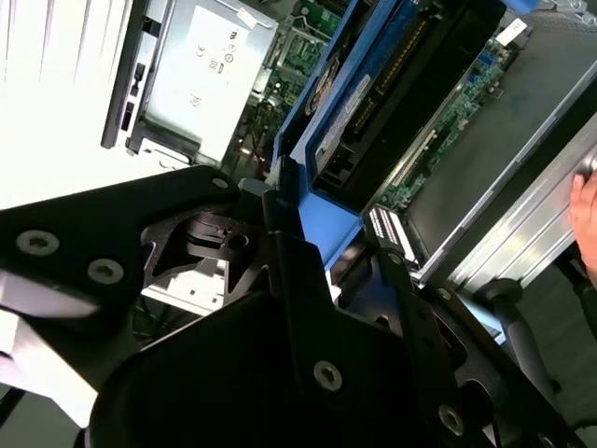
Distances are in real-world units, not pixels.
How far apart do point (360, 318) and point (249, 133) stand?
40.1cm

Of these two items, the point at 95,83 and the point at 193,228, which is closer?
the point at 193,228

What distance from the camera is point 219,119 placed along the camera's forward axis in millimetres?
321

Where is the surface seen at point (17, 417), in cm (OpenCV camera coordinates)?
(-94.0, 65.6, 122.7)

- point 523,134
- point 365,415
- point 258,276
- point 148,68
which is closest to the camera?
point 365,415

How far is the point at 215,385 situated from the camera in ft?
0.20

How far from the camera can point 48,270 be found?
0.205ft

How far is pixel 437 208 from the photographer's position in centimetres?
43.5

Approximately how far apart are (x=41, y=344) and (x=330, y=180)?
99mm

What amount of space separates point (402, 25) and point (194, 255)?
0.10m

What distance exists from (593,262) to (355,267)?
0.61 m

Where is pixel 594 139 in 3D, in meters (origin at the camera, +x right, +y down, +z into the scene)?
(0.395, -0.110, 0.485)

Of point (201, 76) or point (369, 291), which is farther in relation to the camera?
point (201, 76)

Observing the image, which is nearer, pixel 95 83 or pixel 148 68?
pixel 148 68

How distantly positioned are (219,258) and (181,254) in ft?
0.04

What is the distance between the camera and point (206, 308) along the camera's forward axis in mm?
658

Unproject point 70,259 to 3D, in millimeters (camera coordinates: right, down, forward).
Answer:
(-41, 7, 66)

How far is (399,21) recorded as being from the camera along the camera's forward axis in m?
0.12

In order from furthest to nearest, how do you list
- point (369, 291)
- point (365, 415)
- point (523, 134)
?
1. point (523, 134)
2. point (369, 291)
3. point (365, 415)

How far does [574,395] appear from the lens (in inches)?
79.14

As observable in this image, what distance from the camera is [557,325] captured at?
69.01 inches

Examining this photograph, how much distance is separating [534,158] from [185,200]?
1.081 feet

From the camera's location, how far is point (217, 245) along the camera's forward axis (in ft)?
0.35
